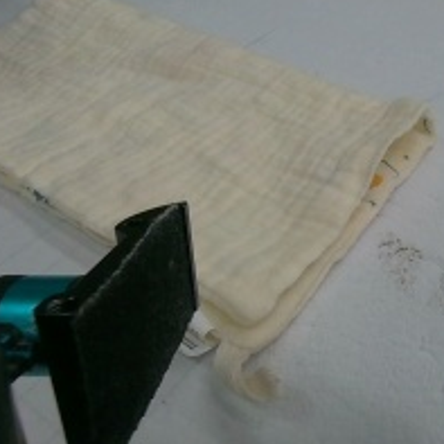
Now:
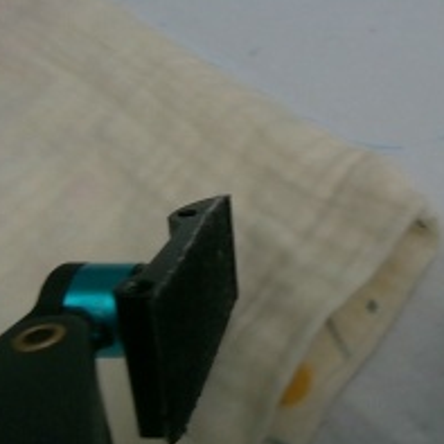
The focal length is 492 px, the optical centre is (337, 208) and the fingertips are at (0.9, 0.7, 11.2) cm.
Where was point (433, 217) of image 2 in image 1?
[432, 119]
